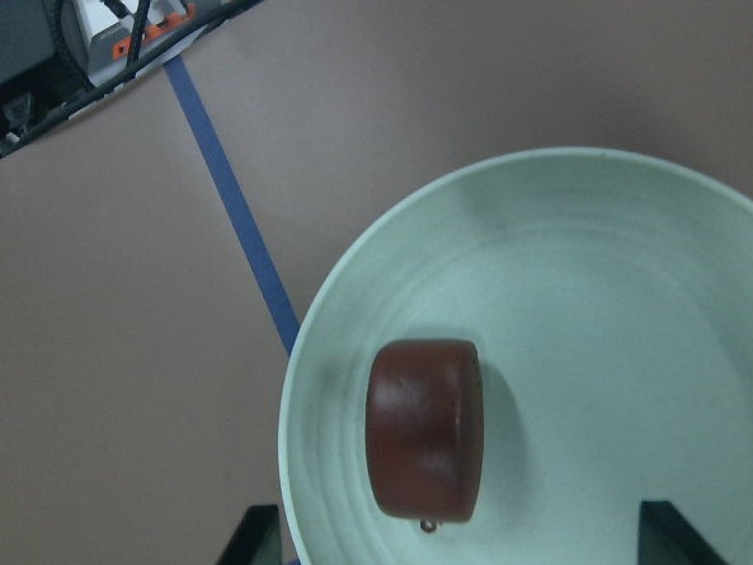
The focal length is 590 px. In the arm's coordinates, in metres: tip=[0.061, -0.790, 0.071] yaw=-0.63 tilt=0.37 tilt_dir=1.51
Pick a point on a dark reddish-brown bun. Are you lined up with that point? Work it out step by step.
Dark reddish-brown bun: pixel (426, 429)
Going straight down, the gripper lands at: (468, 503)
Error right in the picture ≈ -0.012 m
Error up in the picture ≈ 0.023 m
Picture right, in the arm's axes = (cos(yaw), sin(yaw)) = (cos(-0.63), sin(-0.63)) = (0.808, -0.589)
Picture up, in the arm's axes = (-sin(yaw), cos(yaw)) = (0.589, 0.808)
Move = error right * picture right + error up * picture up = -0.012 * (0.808, -0.589) + 0.023 * (0.589, 0.808) = (0.004, 0.026) m
Goal = tip + move = (0.061, -0.790) + (0.004, 0.026) = (0.065, -0.764) m
Distance to move = sqrt(0.004^2 + 0.026^2) = 0.026 m
Lined up (within 0.02 m)? 0.026 >= 0.02, so no
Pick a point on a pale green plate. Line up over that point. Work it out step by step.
Pale green plate: pixel (610, 329)
Going straight down, the gripper lands at: (468, 503)
Error right in the picture ≈ 0.052 m
Error up in the picture ≈ 0.060 m
Picture right, in the arm's axes = (cos(yaw), sin(yaw)) = (cos(-0.63), sin(-0.63)) = (0.808, -0.589)
Picture up, in the arm's axes = (-sin(yaw), cos(yaw)) = (0.589, 0.808)
Move = error right * picture right + error up * picture up = 0.052 * (0.808, -0.589) + 0.060 * (0.589, 0.808) = (0.077, 0.018) m
Goal = tip + move = (0.061, -0.790) + (0.077, 0.018) = (0.138, -0.772) m
Distance to move = sqrt(0.077^2 + 0.018^2) = 0.079 m
Lined up to begin with (within 0.02 m)? 0.079 >= 0.02, so no
